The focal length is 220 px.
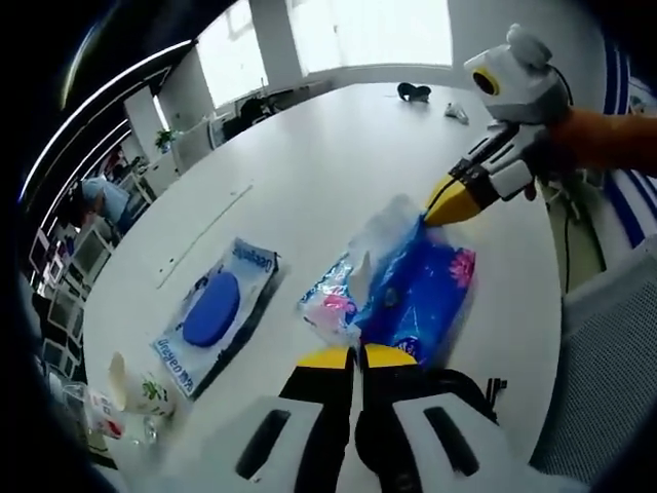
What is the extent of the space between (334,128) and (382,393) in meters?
0.664

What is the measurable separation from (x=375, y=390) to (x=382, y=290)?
0.082 meters

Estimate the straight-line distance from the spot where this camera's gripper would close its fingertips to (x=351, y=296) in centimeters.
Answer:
2.8

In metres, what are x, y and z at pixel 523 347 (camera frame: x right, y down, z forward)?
(0.171, 0.093, 0.148)

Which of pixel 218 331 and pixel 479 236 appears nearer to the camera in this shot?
pixel 218 331

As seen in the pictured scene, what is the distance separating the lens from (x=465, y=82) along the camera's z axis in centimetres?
127.0

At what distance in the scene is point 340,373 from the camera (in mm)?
79

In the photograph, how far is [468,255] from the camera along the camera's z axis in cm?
15.7

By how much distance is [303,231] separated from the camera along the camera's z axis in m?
0.299

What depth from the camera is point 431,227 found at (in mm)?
175

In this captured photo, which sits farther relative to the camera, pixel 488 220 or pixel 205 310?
pixel 488 220

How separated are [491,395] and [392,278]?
0.141m

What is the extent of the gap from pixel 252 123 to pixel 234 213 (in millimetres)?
2246

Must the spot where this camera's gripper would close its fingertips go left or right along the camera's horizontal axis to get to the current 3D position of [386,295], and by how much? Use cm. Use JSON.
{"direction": "right", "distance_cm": 2.8}

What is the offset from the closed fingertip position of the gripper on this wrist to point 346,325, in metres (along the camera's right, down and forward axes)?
(0.001, -0.006, 0.005)

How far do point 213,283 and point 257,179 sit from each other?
0.287 m

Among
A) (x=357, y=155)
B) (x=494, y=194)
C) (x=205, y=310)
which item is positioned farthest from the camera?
(x=357, y=155)

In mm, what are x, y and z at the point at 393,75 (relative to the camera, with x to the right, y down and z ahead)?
(430, -1724, 1558)

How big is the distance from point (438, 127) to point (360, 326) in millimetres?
590

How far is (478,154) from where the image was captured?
0.505 ft

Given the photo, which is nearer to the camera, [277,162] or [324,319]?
[324,319]

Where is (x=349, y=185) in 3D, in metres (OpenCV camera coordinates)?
(0.000, -0.114, 0.354)

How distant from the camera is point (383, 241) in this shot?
16.8 cm

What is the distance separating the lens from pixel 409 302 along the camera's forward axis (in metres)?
0.151

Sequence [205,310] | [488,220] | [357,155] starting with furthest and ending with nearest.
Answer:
[357,155] > [488,220] > [205,310]

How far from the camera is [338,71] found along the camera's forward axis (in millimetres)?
1732

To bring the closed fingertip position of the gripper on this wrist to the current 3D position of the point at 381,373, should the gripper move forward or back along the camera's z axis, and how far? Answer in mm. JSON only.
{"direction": "back", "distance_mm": 47}
